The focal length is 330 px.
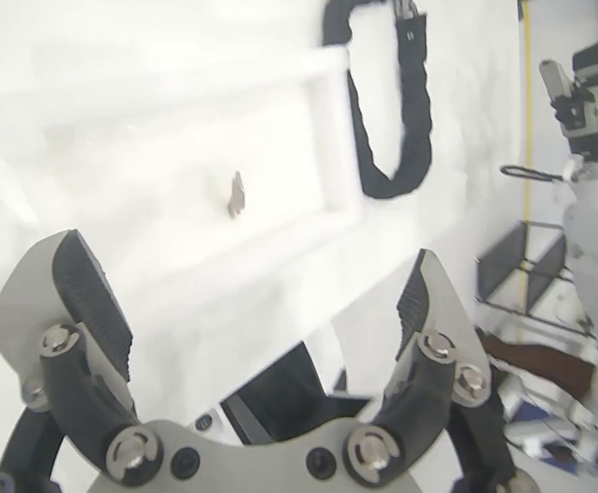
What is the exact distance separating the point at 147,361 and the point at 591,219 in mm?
593

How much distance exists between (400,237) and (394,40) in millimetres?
238

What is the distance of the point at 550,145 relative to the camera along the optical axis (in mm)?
2873

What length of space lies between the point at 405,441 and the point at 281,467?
26mm

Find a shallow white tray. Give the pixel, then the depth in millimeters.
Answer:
(329,96), 288 millimeters

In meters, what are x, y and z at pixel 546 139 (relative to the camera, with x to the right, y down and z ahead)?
(2.021, -0.882, 2.808)

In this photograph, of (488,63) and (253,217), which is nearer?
(253,217)

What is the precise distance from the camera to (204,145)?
0.778 feet

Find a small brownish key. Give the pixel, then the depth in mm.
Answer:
(235, 196), 256 mm

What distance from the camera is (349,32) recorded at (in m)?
0.29

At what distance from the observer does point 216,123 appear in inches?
9.46

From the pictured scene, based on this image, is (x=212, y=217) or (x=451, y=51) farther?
(x=451, y=51)

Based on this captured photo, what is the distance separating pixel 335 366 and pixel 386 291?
617 millimetres

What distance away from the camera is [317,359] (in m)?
1.00

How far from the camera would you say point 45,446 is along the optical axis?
67 millimetres

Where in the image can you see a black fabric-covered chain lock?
(393, 86)

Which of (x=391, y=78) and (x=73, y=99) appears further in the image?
(x=391, y=78)

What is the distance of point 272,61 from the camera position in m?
0.26

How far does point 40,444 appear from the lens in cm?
6.6

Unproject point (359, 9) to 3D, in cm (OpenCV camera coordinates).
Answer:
(6.4, -24.3, 32.7)
